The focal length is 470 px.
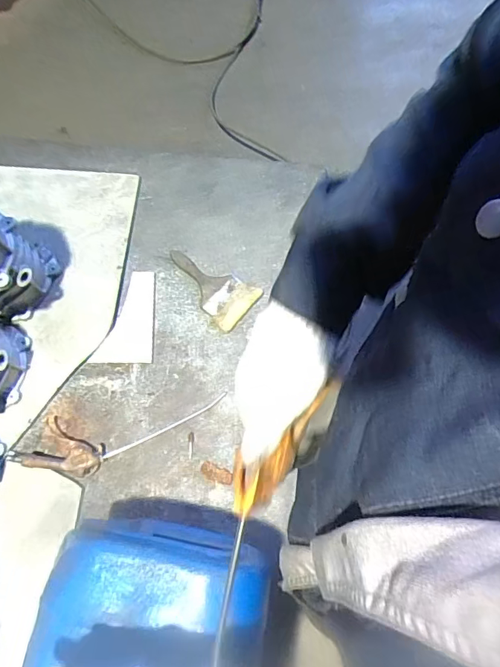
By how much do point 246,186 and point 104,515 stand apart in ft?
2.231

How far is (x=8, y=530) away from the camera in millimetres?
788

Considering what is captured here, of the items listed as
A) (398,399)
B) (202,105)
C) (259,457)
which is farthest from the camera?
(202,105)

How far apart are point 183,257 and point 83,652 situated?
653 mm

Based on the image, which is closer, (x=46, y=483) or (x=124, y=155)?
(x=46, y=483)

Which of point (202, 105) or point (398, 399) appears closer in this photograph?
point (398, 399)

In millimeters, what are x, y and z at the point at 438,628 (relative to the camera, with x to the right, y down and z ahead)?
(55, 86, 137)

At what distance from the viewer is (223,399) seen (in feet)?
2.805

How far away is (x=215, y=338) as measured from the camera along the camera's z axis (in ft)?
2.908

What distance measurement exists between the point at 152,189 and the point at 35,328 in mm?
362

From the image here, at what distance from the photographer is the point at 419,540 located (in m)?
0.163

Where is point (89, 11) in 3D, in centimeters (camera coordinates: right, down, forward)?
(-54.8, -109.6, 159.0)

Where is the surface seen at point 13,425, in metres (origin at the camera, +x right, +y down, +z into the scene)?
(-0.422, 0.163, 0.833)

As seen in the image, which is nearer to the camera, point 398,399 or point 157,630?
point 398,399

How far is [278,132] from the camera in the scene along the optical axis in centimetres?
148.4

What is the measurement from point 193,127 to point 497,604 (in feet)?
5.108

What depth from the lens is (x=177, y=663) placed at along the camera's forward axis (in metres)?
0.533

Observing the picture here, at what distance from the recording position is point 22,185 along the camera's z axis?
963 millimetres

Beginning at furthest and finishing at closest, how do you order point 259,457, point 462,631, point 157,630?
point 157,630 → point 259,457 → point 462,631

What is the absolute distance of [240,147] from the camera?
1511mm

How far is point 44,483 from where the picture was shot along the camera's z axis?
79.9 cm

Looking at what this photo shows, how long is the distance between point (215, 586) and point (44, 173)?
850mm

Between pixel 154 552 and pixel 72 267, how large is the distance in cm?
57.3
